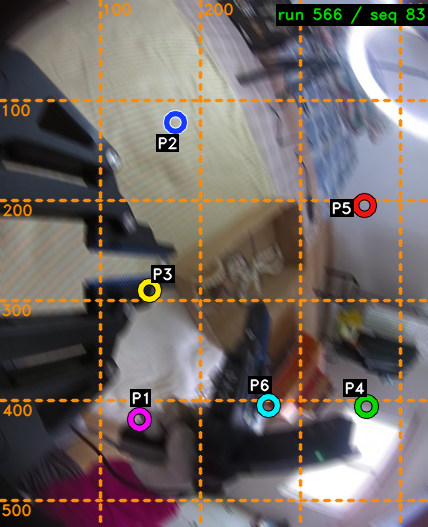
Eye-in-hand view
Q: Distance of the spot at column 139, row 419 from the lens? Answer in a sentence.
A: The spot at column 139, row 419 sits 0.28 m from the camera.
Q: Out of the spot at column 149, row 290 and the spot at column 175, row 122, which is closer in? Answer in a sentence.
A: Weighing the spot at column 149, row 290 against the spot at column 175, row 122 for camera distance, the nearer is the spot at column 149, row 290.
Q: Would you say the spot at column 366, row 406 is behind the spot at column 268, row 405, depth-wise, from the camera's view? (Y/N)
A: Y.
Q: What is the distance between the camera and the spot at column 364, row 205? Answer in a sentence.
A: The picture puts the spot at column 364, row 205 at a depth of 1.36 m.
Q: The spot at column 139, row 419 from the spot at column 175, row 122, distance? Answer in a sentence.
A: The direct distance between the spot at column 139, row 419 and the spot at column 175, row 122 works out to 0.49 m.
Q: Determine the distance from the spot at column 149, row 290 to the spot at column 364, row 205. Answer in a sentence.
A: Between the spot at column 149, row 290 and the spot at column 364, row 205, the distance is 1.86 m.
